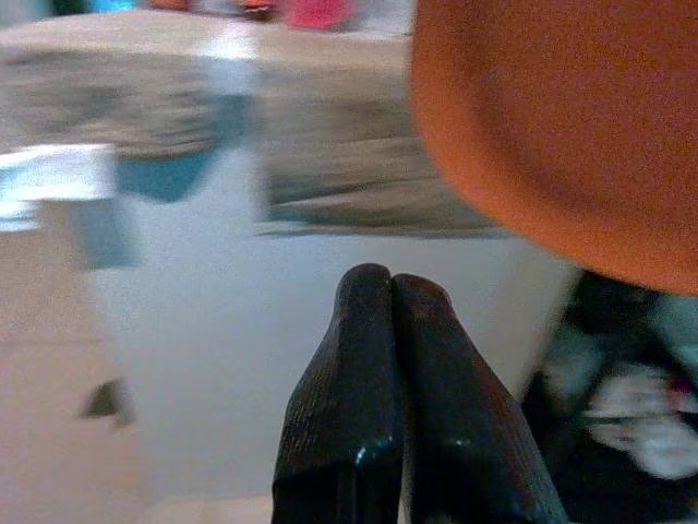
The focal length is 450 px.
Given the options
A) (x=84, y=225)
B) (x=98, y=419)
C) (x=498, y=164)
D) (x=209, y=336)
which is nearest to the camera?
(x=498, y=164)

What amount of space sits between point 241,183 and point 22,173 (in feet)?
0.620

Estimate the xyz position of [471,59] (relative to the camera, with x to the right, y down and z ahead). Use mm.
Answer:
(66, -112, 247)

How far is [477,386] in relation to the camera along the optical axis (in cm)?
6.3

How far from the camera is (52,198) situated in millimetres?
393

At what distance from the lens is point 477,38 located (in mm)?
242

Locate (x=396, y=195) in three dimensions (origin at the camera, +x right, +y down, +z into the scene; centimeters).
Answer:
(4.6, -7.0, 48.4)

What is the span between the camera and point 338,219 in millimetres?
489

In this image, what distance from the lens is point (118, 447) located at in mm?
849

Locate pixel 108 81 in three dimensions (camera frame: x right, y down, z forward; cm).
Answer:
(-21.0, -15.2, 37.5)

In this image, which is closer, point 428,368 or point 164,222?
point 428,368

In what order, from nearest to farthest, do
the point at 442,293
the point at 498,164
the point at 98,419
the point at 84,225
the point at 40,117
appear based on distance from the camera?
1. the point at 442,293
2. the point at 498,164
3. the point at 40,117
4. the point at 84,225
5. the point at 98,419

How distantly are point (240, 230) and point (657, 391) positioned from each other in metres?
0.895

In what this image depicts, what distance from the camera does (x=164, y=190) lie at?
450 mm

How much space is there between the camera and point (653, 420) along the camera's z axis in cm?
86.2

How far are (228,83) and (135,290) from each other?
0.269 meters

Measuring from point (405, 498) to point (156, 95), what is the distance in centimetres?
40.8

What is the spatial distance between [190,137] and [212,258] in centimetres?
14.9

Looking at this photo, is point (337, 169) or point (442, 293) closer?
point (442, 293)

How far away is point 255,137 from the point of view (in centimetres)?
43.4

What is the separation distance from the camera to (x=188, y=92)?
38.8 centimetres

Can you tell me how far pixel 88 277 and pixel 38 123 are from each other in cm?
18.2

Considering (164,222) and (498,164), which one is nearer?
(498,164)
